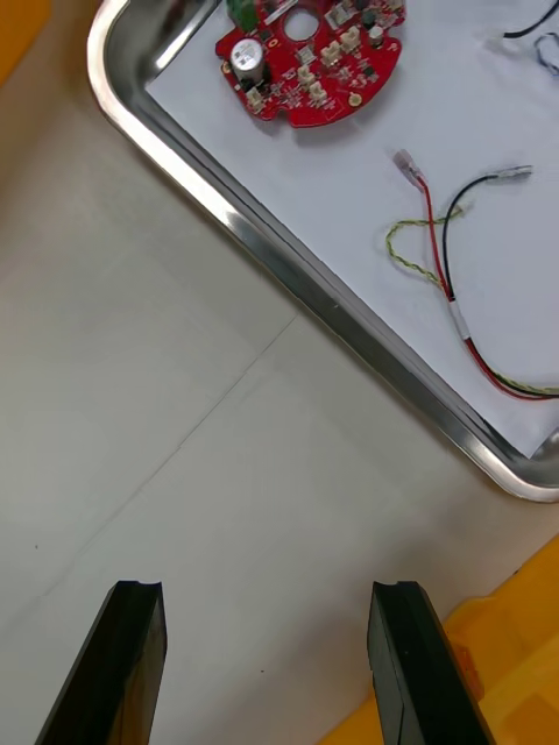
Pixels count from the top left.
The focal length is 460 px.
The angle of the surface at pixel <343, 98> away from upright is 84 degrees.
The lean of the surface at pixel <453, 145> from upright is 89 degrees.
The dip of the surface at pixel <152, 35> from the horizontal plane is 0 degrees.
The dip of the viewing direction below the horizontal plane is 80 degrees.
